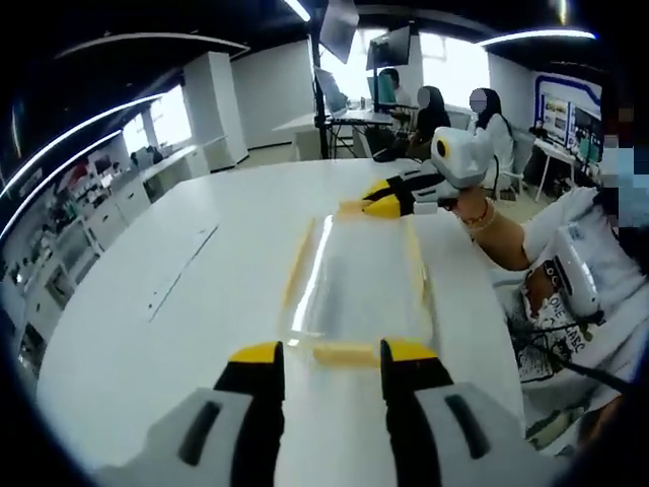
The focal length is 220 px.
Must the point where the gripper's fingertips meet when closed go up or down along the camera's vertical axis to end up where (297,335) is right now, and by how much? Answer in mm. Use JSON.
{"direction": "down", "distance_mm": 55}

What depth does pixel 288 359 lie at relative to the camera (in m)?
0.204

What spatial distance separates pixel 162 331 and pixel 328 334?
0.249 meters

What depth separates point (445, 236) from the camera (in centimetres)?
31.7

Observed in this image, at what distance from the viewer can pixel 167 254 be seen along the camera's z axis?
0.350m

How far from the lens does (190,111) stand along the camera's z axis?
287.6cm

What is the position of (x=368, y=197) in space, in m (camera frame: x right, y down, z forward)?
(0.052, -0.060, 0.276)

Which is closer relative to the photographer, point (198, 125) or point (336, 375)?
point (336, 375)

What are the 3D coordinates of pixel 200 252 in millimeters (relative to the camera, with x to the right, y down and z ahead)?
(-239, 17, 344)

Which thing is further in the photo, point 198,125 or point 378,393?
point 198,125

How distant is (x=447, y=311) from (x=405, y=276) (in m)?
0.076

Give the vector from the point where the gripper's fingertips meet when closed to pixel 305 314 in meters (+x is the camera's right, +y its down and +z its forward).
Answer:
(-0.025, 0.035, 0.120)

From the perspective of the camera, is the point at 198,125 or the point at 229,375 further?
the point at 198,125

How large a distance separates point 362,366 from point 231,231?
322 millimetres

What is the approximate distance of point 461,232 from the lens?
0.319 m

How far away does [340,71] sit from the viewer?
263.2 centimetres

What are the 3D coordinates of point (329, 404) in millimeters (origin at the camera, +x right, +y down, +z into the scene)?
(0, 158, 166)

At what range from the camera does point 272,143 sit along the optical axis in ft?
11.198

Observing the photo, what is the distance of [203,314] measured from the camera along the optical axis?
9.85 inches

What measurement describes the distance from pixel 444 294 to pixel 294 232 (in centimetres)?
25.1

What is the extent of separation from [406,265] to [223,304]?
10.20 inches

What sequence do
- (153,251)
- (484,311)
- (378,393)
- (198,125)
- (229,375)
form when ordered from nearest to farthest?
(229,375) < (378,393) < (484,311) < (153,251) < (198,125)

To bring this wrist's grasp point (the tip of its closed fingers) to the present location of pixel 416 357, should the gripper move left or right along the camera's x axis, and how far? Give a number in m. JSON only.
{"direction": "right", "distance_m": 0.045}

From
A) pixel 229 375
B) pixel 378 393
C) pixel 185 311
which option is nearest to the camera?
pixel 229 375

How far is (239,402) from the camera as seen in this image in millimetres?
52

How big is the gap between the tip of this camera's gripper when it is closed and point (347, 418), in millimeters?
123

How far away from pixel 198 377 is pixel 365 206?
30.7cm
